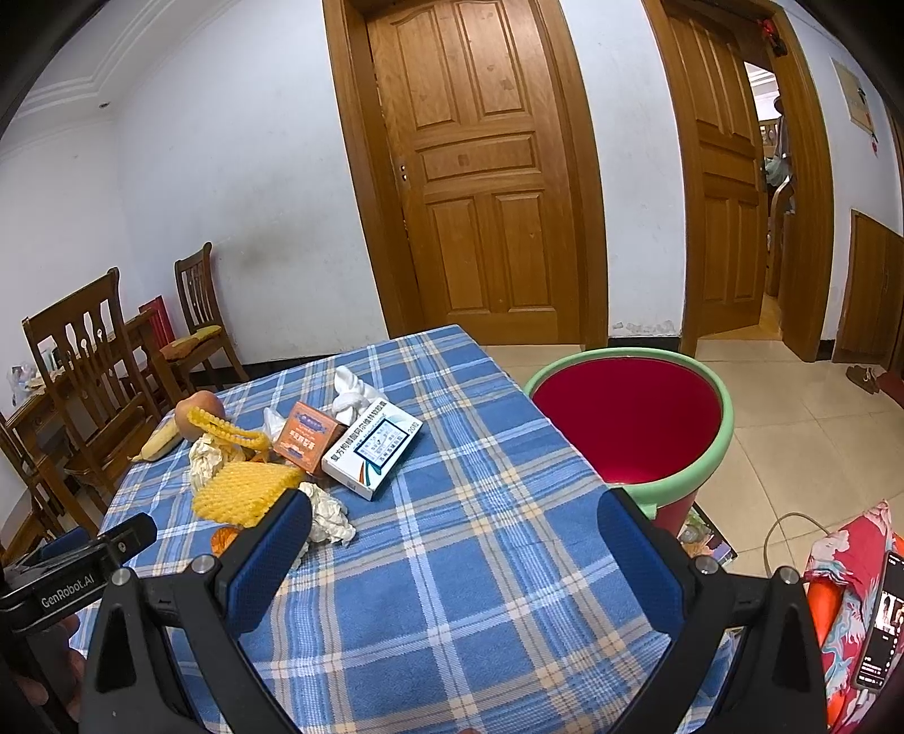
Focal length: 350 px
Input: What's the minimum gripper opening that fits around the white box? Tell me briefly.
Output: I'd put it at 49mm.
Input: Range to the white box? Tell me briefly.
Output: It's roughly 277mm from the lens.
